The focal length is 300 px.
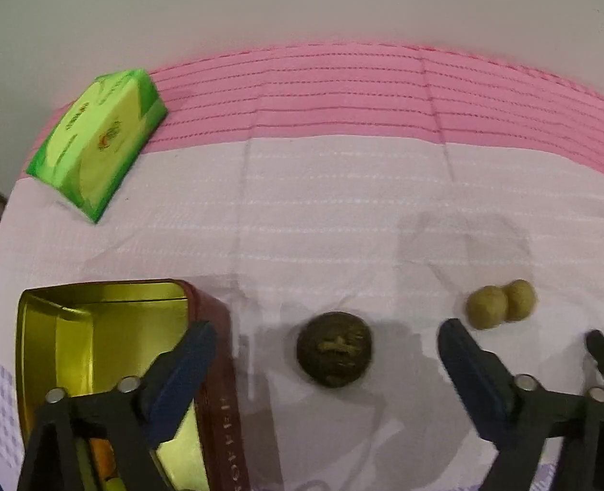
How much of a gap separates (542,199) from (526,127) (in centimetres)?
8.1

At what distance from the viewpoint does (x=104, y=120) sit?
192mm

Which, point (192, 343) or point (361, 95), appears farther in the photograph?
point (361, 95)

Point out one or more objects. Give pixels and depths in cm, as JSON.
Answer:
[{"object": "pink cloth", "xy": [330, 201], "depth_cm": 19.8}, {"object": "dark wrinkled fruit", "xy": [333, 349], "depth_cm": 13.9}, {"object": "open toffee tin", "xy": [104, 336], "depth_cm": 17.9}]

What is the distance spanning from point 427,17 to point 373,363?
0.322 m

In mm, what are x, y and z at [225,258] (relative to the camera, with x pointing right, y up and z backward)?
(-51, -9, -192)

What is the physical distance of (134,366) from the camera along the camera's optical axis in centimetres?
16.9

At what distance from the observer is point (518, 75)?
229 millimetres

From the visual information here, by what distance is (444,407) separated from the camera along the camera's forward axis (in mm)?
140

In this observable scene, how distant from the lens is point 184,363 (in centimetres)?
8.2

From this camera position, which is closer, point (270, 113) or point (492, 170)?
point (492, 170)

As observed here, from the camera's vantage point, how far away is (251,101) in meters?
0.247

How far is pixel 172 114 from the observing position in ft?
0.855

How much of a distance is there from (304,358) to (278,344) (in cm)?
2.7

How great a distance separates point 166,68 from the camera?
0.973ft

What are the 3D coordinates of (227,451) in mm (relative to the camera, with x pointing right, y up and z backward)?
(-40, -102, -119)

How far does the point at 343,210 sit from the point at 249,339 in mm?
102

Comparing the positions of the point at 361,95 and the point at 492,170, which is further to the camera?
the point at 361,95
